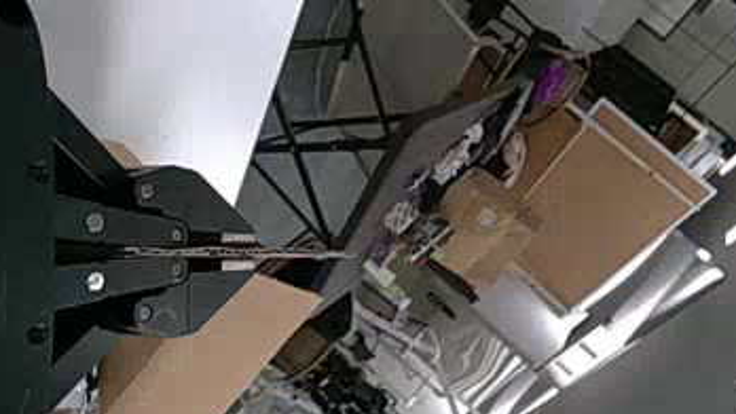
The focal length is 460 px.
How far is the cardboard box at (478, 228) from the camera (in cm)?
171.3
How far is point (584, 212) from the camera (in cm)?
318.4
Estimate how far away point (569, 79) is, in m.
2.856
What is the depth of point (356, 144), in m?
1.264
